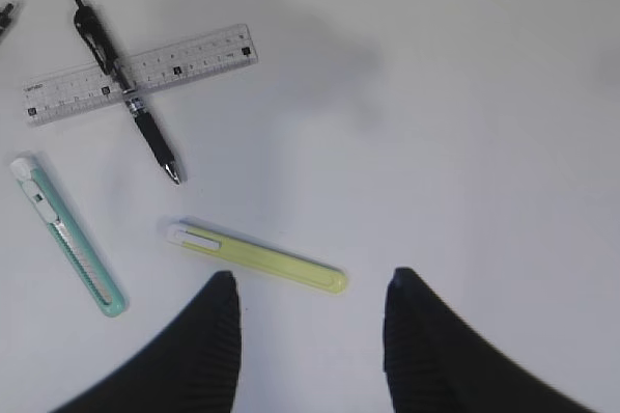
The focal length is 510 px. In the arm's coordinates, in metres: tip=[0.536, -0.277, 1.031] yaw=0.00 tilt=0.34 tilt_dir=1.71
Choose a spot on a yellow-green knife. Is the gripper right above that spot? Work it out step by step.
Yellow-green knife: pixel (240, 251)
Going straight down, the gripper lands at: (319, 181)
Gap right in the image ≈ -0.055 m
Gap up in the image ≈ -0.047 m
Image right, in the arm's axes = (cos(yaw), sin(yaw)) = (cos(0.00), sin(0.00)) = (1.000, 0.000)
Image up, in the arm's axes = (-sin(yaw), cos(yaw)) = (0.000, 1.000)
Move = gap right * image right + gap up * image up = -0.055 * (1.000, 0.000) + (-0.047) * (0.000, 1.000) = (-0.055, -0.047) m
New position = tip + move = (0.536, -0.277) + (-0.055, -0.047) = (0.481, -0.324) m
Length of the move = sqrt((-0.055)^2 + (-0.047)^2) = 0.072 m
Lined up (within 0.02 m)? 0.072 >= 0.02, so no
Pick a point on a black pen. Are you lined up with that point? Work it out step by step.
Black pen: pixel (87, 23)
Going straight down, the gripper lands at: (319, 181)
Gap right in the image ≈ -0.160 m
Gap up in the image ≈ 0.109 m
Image right, in the arm's axes = (cos(yaw), sin(yaw)) = (cos(0.00), sin(0.00)) = (1.000, 0.000)
Image up, in the arm's axes = (-sin(yaw), cos(yaw)) = (0.000, 1.000)
Move = gap right * image right + gap up * image up = -0.160 * (1.000, 0.000) + 0.109 * (0.000, 1.000) = (-0.160, 0.109) m
New position = tip + move = (0.536, -0.277) + (-0.160, 0.109) = (0.376, -0.168) m
Length of the move = sqrt((-0.160)^2 + 0.109^2) = 0.194 m
Lined up (within 0.02 m)? 0.194 >= 0.02, so no
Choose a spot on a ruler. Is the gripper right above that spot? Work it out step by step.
Ruler: pixel (57, 95)
Going straight down, the gripper lands at: (319, 181)
Gap right in the image ≈ -0.178 m
Gap up in the image ≈ 0.059 m
Image right, in the arm's axes = (cos(yaw), sin(yaw)) = (cos(0.00), sin(0.00)) = (1.000, 0.000)
Image up, in the arm's axes = (-sin(yaw), cos(yaw)) = (0.000, 1.000)
Move = gap right * image right + gap up * image up = -0.178 * (1.000, 0.000) + 0.059 * (0.000, 1.000) = (-0.178, 0.059) m
New position = tip + move = (0.536, -0.277) + (-0.178, 0.059) = (0.358, -0.218) m
Length of the move = sqrt((-0.178)^2 + 0.059^2) = 0.188 m
Lined up (within 0.02 m)? 0.188 >= 0.02, so no
